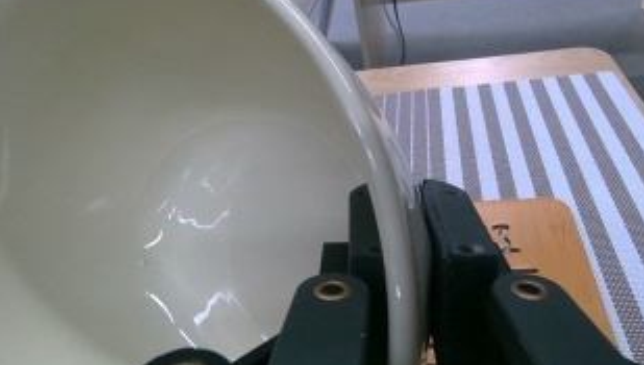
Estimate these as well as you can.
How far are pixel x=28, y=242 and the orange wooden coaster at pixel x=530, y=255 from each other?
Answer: Looks like 23.4cm.
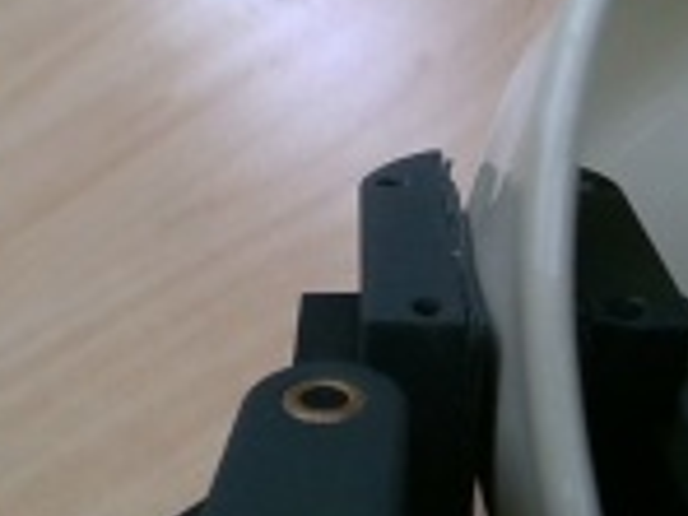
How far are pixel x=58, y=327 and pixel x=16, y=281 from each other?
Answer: Looks like 3.0cm.
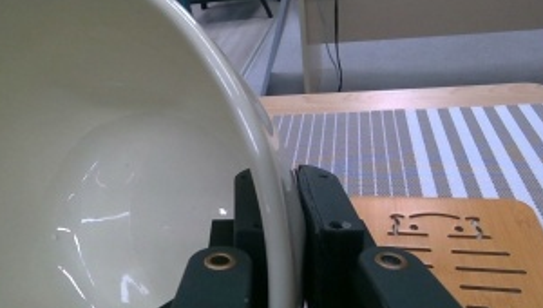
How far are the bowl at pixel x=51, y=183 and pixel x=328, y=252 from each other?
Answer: Looks like 13.0cm.
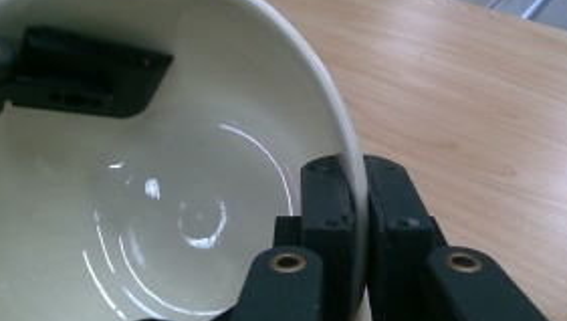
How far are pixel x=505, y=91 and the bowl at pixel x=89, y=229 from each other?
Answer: Looks like 32.6cm.
